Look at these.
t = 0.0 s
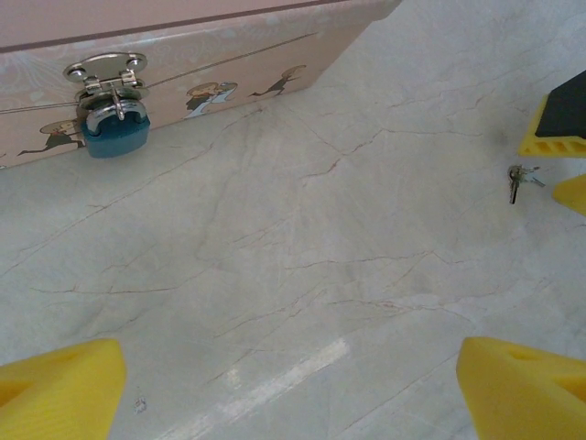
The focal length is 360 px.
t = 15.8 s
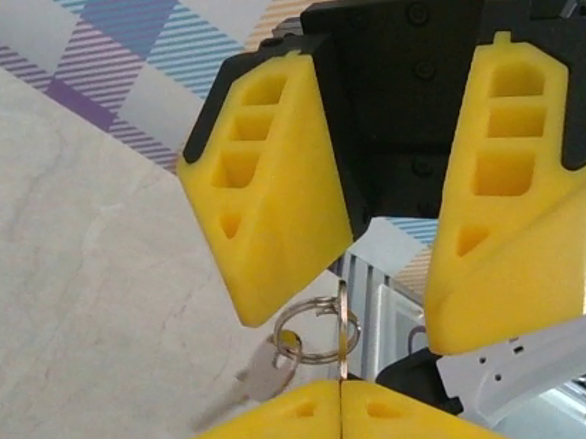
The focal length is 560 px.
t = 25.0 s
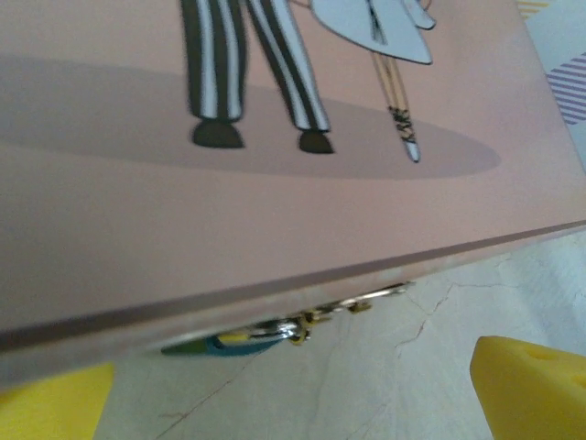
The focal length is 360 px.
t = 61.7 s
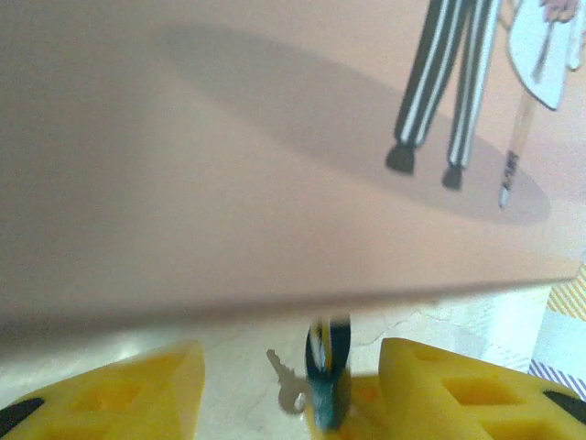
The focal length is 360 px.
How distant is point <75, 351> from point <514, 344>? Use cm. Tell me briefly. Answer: approx 50 cm
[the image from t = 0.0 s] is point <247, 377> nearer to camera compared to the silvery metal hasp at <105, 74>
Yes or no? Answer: no
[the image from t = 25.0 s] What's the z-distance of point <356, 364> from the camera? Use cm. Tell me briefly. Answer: Approximately 15 cm.
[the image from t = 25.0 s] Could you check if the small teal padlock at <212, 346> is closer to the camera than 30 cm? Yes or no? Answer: yes
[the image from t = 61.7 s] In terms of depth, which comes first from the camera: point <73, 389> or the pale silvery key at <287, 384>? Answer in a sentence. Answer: Point <73, 389> is the nearer one.
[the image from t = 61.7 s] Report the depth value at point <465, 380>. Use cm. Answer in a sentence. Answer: Its depth is about 7 cm.
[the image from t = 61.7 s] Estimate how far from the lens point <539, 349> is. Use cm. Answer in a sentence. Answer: It's 58 cm away.
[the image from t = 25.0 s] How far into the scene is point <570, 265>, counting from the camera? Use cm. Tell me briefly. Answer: 34 cm, roughly.
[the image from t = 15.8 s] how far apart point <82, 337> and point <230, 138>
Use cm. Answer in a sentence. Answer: It comes to 40 cm.
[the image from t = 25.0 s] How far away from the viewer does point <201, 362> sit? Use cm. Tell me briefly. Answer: Approximately 12 cm.
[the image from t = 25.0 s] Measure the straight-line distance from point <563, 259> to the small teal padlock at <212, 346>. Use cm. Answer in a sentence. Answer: It's about 35 cm.
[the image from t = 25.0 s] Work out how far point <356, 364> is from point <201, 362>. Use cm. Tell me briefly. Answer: Estimated: 7 cm.
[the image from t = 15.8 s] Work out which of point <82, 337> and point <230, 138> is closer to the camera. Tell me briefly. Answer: Looks like point <230, 138>.
